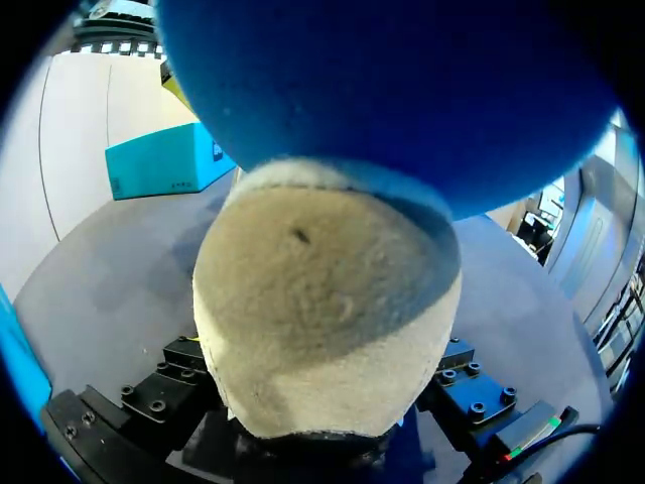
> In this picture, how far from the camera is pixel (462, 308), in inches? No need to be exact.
6 in
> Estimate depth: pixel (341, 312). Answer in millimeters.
42 mm
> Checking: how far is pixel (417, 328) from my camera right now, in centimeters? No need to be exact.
5 cm
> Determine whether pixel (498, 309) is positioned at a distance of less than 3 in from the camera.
No
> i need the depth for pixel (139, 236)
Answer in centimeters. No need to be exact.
22 cm
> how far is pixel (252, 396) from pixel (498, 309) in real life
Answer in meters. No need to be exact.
0.23 m
